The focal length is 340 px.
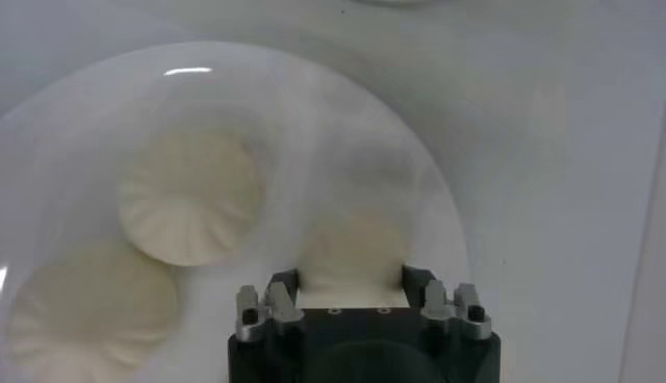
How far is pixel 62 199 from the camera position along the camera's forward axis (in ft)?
0.616

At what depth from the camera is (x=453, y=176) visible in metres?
0.257

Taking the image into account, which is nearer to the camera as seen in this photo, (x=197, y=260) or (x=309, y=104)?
(x=197, y=260)

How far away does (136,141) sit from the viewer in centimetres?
19.5

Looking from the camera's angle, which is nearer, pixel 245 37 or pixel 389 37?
pixel 245 37

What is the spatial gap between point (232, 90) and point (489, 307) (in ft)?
0.804

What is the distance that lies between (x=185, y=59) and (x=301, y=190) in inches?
3.96

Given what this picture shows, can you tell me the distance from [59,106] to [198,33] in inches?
3.41

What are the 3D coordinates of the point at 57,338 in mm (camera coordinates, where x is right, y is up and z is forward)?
(-134, -68, 164)

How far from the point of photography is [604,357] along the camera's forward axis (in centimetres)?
29.8

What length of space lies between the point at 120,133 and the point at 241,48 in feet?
0.275

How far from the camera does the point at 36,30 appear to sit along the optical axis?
190 millimetres

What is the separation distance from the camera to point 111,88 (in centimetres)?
18.3

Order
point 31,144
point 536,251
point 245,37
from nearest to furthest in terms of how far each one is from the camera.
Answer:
1. point 31,144
2. point 245,37
3. point 536,251

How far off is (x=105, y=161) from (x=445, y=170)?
0.726ft

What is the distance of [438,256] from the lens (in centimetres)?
23.7

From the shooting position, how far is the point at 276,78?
0.204m

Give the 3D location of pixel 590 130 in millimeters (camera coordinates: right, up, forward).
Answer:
(215, 57, 287)

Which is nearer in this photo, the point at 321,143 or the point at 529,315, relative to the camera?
the point at 321,143

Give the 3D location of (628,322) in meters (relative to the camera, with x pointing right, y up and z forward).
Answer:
(0.261, -0.111, 0.303)

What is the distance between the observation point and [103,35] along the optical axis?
198 mm

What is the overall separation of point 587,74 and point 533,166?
0.094 m

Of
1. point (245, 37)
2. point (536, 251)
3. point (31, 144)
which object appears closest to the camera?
point (31, 144)
